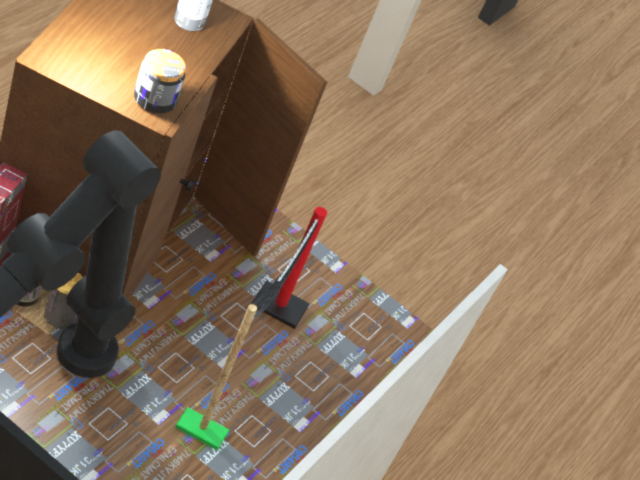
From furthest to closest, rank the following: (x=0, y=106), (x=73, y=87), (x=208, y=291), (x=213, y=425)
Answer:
(x=0, y=106) → (x=208, y=291) → (x=213, y=425) → (x=73, y=87)

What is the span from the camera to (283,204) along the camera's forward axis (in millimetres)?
4279

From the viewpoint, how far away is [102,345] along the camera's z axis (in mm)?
2870

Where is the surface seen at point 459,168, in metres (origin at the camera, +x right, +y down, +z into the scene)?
(0.458, -0.235, 4.638)

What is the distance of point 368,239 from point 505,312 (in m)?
0.467

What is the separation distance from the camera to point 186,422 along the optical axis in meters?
2.878

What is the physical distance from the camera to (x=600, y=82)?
17.074 feet

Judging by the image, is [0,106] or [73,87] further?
[0,106]

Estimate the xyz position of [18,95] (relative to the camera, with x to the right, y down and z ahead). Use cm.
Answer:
(-57.6, -27.6, 270.3)

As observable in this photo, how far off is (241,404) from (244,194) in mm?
500

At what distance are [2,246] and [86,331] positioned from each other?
0.861 ft

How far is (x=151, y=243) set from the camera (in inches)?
117.86

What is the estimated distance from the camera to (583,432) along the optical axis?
402.4 cm

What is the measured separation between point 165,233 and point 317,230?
356 mm

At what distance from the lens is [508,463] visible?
386.6 centimetres

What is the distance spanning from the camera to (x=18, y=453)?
2504mm

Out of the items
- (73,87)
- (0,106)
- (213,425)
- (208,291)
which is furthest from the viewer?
(0,106)

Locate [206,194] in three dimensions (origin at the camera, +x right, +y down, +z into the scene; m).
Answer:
(-0.264, -0.106, 3.290)

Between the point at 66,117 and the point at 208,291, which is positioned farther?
the point at 208,291

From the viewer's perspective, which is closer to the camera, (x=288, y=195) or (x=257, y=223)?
(x=257, y=223)

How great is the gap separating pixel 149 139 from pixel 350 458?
31.39 inches

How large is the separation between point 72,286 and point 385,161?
72.72 inches

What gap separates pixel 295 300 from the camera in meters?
3.190
